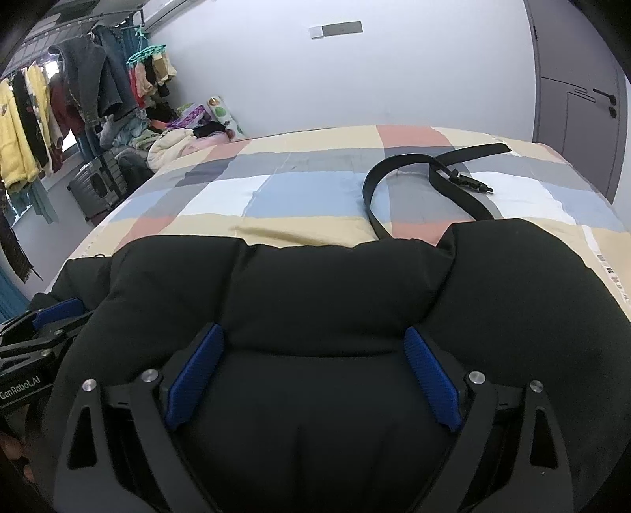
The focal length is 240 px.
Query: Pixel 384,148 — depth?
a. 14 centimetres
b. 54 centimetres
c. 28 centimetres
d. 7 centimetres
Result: b
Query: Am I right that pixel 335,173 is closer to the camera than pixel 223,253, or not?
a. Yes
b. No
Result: b
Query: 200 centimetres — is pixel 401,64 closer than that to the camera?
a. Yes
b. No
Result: a
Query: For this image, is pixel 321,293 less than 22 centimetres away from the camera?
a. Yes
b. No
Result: a
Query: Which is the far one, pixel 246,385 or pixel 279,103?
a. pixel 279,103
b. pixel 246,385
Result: a
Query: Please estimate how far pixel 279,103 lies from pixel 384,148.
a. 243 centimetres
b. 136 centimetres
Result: b
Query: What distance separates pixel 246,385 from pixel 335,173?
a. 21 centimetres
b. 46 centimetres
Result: b
